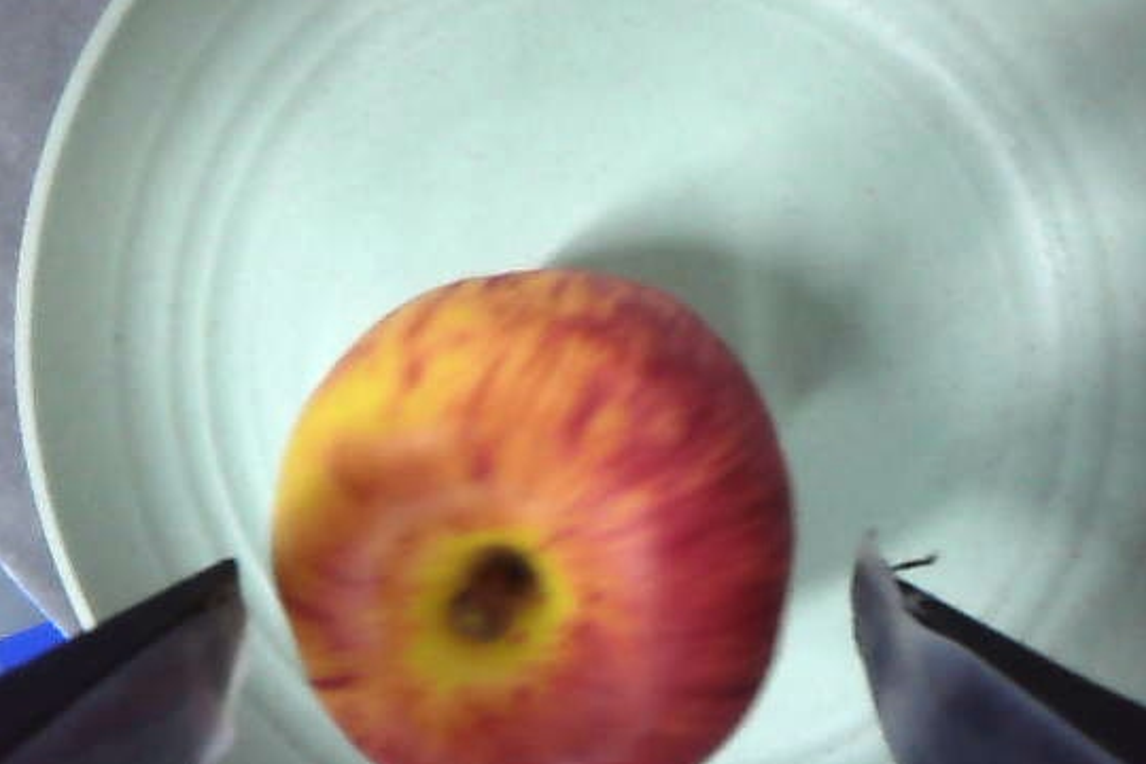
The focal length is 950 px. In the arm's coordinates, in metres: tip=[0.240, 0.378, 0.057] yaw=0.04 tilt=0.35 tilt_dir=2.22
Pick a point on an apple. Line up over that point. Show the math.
Apple: pixel (535, 546)
Spot straight below the gripper: (555, 587)
Offset right in the picture ≈ 0.002 m
Offset up in the picture ≈ 0.011 m
Picture right, in the arm's axes = (cos(yaw), sin(yaw)) = (cos(0.04), sin(0.04)) = (0.999, 0.040)
Picture up, in the arm's axes = (-sin(yaw), cos(yaw)) = (-0.040, 0.999)
Move = offset right * picture right + offset up * picture up = 0.002 * (0.999, 0.040) + 0.011 * (-0.040, 0.999) = (0.002, 0.011) m
Goal = tip + move = (0.240, 0.378) + (0.002, 0.011) = (0.242, 0.389) m
Distance to move = sqrt(0.002^2 + 0.011^2) = 0.011 m
Lined up to begin with (within 0.02 m)? 0.011 < 0.02, so yes
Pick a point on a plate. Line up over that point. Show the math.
Plate: pixel (712, 153)
Spot straight below the gripper: (555, 587)
Offset right in the picture ≈ 0.019 m
Offset up in the picture ≈ 0.065 m
Picture right, in the arm's axes = (cos(yaw), sin(yaw)) = (cos(0.04), sin(0.04)) = (0.999, 0.040)
Picture up, in the arm's axes = (-sin(yaw), cos(yaw)) = (-0.040, 0.999)
Move = offset right * picture right + offset up * picture up = 0.019 * (0.999, 0.040) + 0.065 * (-0.040, 0.999) = (0.016, 0.066) m
Goal = tip + move = (0.240, 0.378) + (0.016, 0.066) = (0.256, 0.444) m
Distance to move = sqrt(0.016^2 + 0.066^2) = 0.068 m
Lined up to begin with (within 0.02 m)? 0.068 >= 0.02, so no
